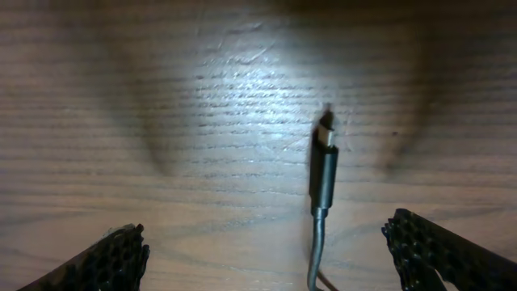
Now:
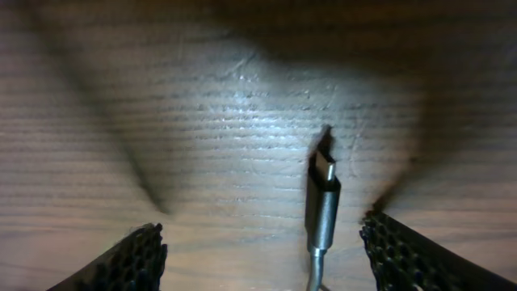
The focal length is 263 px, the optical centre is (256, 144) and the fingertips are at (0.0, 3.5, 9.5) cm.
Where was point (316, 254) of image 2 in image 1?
[318, 216]
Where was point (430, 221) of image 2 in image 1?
[415, 196]
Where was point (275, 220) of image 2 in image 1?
[281, 197]
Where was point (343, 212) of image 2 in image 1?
[341, 187]
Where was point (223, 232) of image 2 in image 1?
[229, 210]
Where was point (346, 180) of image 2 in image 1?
[343, 154]
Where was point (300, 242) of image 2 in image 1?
[304, 221]
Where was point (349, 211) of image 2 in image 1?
[346, 186]
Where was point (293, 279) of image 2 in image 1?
[295, 268]
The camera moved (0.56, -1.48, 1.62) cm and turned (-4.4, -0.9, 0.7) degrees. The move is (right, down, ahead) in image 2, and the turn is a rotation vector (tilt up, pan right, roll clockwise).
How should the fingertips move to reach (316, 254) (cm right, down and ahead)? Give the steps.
Same point in image 1: (318, 216)
Lens distortion: small
With the camera's turn undone = (318, 216) rotated by (4.4, 0.9, -0.7) degrees = (322, 194)
Parallax in y = 194 − 254 = -60 px
Pixels from centre = 194 − 144 = 50 px
Depth = (focal length × move down − pixels from centre × move ahead) ÷ parallax = (263 × (-1.48) − 50 × 1.62) ÷ (-60) = (-389.24 − 81) ÷ (-60) = -470.24 ÷ (-60) = 7.8 cm
Right of the camera = (x − centre x) × depth ÷ focal length = (316 − 256) × 7.8 ÷ 263 = 1.8 cm
Down from the camera = (y − centre y) × depth ÷ focal length = (254 − 144) × 7.8 ÷ 263 = 3.3 cm
From the fingertips = (right, down, depth) − fingertips = (1.8, 3.3, 7.8) − (0.0, 3.5, 9.5) = (1.8, -0.2, -1.7) cm
Between the fingers? yes
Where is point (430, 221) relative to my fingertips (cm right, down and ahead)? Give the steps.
Same point in image 1: (415, 196)
Lens distortion: small
With the camera's turn undone = (415, 196) rotated by (4.4, 0.9, -0.7) degrees = (419, 174)
Parallax in y = 174 − 221 = -47 px
Pixels from centre = 174 − 144 = 30 px
Depth = (focal length × move down − pixels from centre × move ahead) ÷ parallax = (263 × (-1.48) − 30 × 1.62) ÷ (-47) = (-389.24 − 48.6) ÷ (-47) = -437.84 ÷ (-47) = 9.3 cm
Right of the camera = (x − centre x) × depth ÷ focal length = (430 − 256) × 9.3 ÷ 263 = 6.2 cm
Down from the camera = (y − centre y) × depth ÷ focal length = (221 − 144) × 9.3 ÷ 263 = 2.7 cm
From the fingertips = (right, down, depth) − fingertips = (6.2, 2.7, 9.3) − (0.0, 3.5, 9.5) = (6.2, -0.8, -0.2) cm
Between the fingers? no
